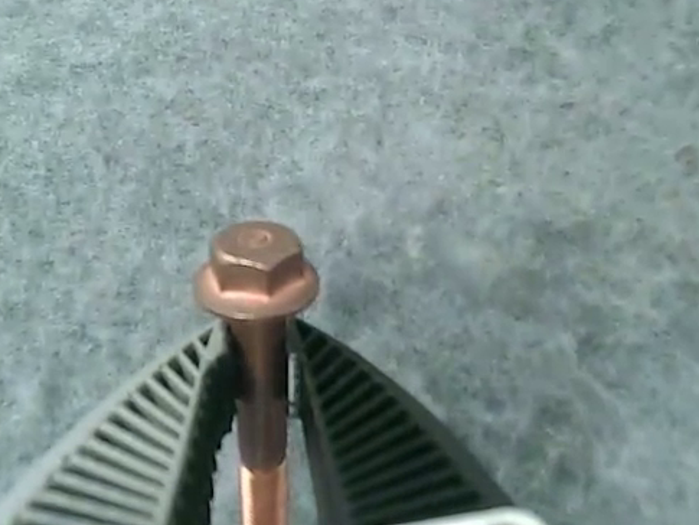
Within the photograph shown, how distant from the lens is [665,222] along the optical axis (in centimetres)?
20.0

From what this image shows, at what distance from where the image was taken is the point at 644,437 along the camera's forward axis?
0.171 m

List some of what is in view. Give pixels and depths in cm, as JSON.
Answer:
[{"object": "copper bolt", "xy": [255, 274], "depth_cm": 10.7}]

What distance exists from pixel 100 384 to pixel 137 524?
0.322 ft

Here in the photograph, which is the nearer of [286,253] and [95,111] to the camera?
[286,253]

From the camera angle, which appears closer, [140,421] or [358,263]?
[140,421]

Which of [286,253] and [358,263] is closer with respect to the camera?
[286,253]

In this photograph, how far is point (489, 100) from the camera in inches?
8.52

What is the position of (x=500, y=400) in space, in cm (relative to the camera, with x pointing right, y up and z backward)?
(4.0, -3.6, -17.3)

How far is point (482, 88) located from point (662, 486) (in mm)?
129

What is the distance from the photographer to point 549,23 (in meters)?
0.233

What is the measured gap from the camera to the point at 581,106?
0.218 metres

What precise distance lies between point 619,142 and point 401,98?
2.76 inches

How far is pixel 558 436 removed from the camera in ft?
0.558

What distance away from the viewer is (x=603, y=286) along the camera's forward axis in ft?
0.620

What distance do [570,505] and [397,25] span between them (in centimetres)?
16.2

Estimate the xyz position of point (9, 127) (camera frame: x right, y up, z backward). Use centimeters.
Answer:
(-10.8, 4.3, -20.1)

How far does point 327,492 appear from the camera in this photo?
0.296 ft
